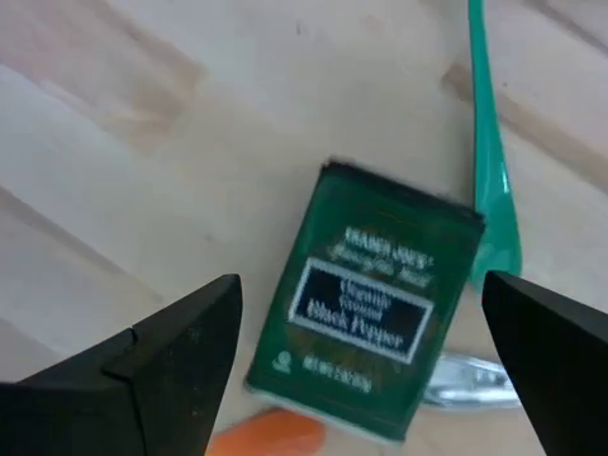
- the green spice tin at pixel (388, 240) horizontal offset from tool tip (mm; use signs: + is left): -7
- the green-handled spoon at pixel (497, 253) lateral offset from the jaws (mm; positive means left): -52
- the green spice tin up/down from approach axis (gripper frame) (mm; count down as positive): -5
